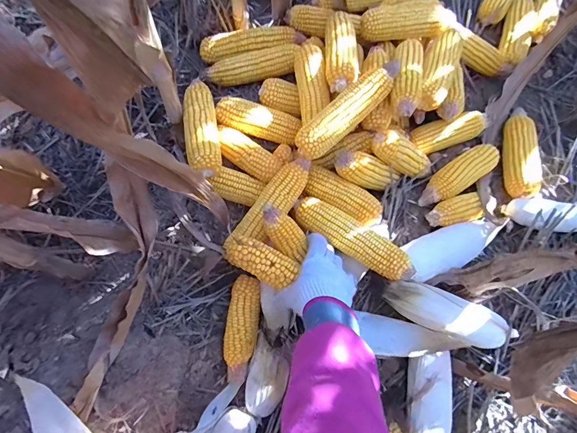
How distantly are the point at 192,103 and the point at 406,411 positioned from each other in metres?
0.592

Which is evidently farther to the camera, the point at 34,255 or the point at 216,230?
the point at 216,230

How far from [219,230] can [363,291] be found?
0.890ft

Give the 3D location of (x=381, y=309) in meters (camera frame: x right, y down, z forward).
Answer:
(0.155, 0.155, 0.584)

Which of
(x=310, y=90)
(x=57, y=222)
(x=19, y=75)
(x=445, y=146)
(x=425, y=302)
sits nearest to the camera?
(x=19, y=75)

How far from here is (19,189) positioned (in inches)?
16.17

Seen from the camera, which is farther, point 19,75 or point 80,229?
point 80,229

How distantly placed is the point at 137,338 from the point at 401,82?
1.912ft

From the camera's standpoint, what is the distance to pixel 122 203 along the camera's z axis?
0.443 m

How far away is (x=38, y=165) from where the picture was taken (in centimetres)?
42.8

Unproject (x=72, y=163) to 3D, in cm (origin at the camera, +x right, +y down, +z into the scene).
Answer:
(-36.9, -9.0, 60.2)

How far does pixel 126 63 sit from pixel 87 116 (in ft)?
0.485

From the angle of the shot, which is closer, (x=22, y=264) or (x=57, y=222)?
(x=57, y=222)

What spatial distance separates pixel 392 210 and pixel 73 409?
0.567 m

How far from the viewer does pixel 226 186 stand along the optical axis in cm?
59.0

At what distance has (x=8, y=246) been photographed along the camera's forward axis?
0.410 metres

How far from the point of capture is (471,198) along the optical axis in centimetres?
62.2

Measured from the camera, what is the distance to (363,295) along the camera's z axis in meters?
0.586

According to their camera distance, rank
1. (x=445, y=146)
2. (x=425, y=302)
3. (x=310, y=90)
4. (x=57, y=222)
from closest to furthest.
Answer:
1. (x=57, y=222)
2. (x=425, y=302)
3. (x=310, y=90)
4. (x=445, y=146)

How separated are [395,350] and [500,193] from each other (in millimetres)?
368

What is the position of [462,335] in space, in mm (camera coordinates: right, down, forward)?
(260, 178, 524)

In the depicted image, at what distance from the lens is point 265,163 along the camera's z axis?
1.956 feet

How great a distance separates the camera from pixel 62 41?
0.612 feet
